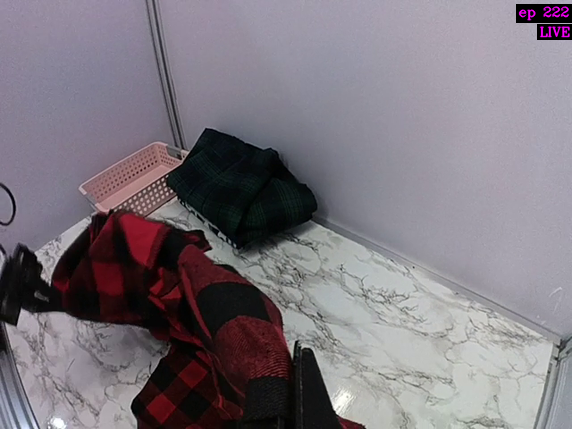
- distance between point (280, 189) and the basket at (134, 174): 53 centimeters
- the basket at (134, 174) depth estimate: 89 centimeters
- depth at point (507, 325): 44 centimeters
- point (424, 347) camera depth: 44 centimeters
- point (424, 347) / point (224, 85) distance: 70 centimeters
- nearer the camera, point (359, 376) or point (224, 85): Point (359, 376)
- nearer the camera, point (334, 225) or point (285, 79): Point (285, 79)
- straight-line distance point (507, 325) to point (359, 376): 30 centimeters
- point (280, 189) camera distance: 63 centimeters
